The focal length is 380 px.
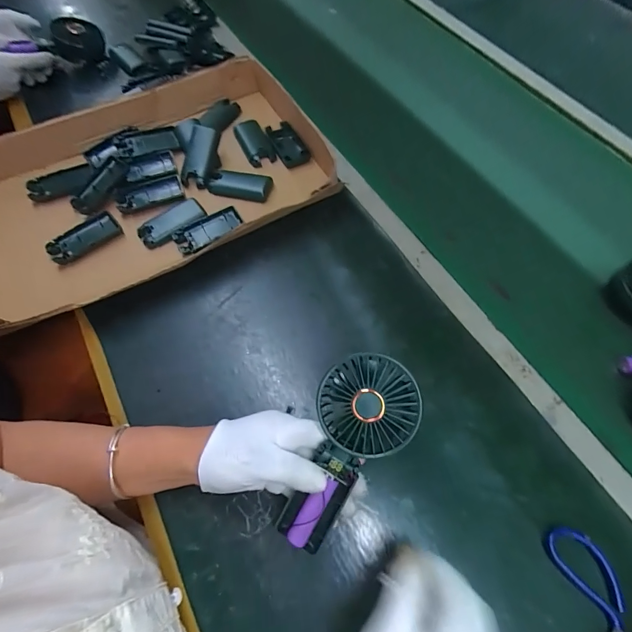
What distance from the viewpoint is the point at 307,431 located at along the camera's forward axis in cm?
34.4

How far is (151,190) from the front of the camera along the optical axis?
0.557m

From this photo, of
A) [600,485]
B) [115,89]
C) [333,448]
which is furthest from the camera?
[115,89]

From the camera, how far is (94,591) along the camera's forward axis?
22.8 centimetres

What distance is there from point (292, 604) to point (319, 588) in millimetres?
28

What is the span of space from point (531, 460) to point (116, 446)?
15.88 inches

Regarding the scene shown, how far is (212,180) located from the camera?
553 mm

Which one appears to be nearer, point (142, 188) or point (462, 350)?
point (462, 350)

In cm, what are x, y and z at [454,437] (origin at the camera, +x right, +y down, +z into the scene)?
(14.7, 12.9, 39.8)

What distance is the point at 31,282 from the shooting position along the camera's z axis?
2.004 ft

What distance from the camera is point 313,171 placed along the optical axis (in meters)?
0.565

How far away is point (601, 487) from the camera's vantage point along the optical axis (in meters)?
0.372

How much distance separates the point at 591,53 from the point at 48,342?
1.206 metres

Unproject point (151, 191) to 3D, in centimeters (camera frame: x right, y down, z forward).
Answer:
(-24.3, -18.4, 55.8)

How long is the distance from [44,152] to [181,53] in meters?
0.305

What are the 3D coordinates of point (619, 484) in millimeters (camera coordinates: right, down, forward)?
(304, 169, 376)

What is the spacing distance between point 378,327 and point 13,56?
28.88 inches

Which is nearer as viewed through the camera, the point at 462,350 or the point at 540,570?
the point at 540,570

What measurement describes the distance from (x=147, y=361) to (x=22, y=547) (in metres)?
0.244

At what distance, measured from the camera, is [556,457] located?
1.258ft

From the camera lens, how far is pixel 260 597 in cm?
34.0

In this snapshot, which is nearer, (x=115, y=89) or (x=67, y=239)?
(x=67, y=239)

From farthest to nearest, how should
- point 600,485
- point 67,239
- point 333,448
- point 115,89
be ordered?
1. point 115,89
2. point 67,239
3. point 600,485
4. point 333,448
